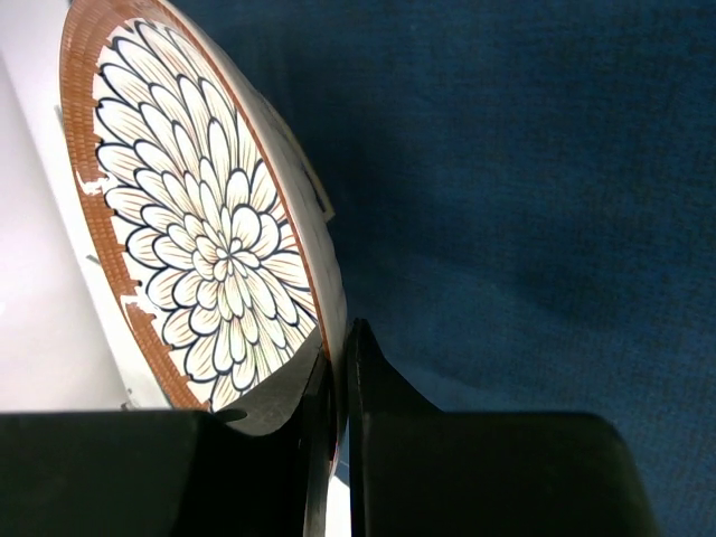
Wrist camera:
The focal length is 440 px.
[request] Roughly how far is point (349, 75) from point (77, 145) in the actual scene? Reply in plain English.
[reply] Straight line: 145 millimeters.
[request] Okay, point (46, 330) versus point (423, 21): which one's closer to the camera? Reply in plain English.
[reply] It's point (423, 21).
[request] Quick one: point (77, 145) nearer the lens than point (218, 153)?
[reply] no
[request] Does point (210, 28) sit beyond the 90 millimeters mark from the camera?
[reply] yes
